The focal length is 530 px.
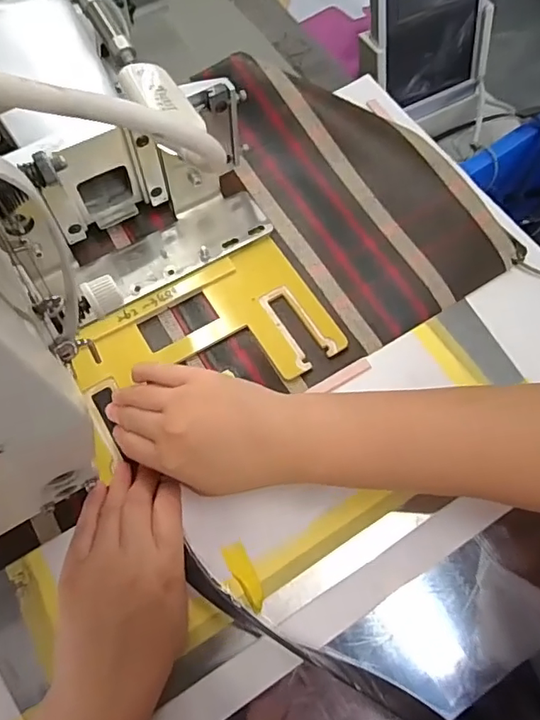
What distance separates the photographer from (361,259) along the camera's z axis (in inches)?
17.42

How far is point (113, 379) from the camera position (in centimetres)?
39.6

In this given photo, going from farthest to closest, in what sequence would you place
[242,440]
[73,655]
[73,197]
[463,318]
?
[463,318]
[73,197]
[242,440]
[73,655]

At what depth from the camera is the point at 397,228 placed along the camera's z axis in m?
0.450

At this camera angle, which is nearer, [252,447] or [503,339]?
[252,447]

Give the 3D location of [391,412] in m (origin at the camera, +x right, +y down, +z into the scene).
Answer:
(0.078, 0.033, 0.337)

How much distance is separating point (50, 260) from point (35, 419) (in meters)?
0.250

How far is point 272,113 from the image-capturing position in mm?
481

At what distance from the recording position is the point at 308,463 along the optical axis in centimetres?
34.0

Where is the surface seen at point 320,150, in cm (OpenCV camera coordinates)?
(4.5, -18.8, 47.1)

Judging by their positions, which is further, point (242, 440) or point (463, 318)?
point (463, 318)

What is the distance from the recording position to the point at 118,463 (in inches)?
14.53

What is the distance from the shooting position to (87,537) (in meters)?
0.304

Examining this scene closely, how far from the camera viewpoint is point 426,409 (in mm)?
332

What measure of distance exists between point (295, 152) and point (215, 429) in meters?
0.284

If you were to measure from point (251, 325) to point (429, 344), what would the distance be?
0.142 meters

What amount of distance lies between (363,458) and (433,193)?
9.87 inches

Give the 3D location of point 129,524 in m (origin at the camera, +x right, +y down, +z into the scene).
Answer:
(-0.083, 0.097, 0.310)

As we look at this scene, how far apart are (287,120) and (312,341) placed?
213 mm

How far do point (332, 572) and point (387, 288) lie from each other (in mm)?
224

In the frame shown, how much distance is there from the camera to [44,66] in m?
0.430

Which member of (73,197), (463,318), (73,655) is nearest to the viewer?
(73,655)

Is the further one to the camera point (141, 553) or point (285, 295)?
point (285, 295)
